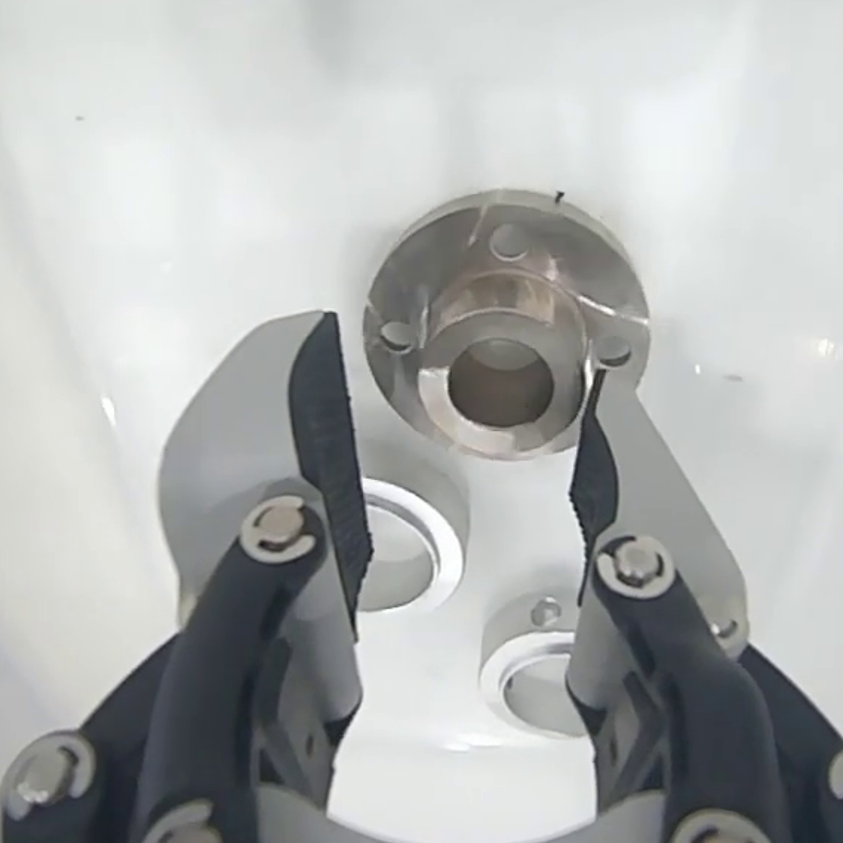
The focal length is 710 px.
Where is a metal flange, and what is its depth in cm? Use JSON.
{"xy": [505, 301], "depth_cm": 12.2}
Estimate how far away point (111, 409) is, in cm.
17.3
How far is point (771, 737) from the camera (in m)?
0.071
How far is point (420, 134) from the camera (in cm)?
12.9
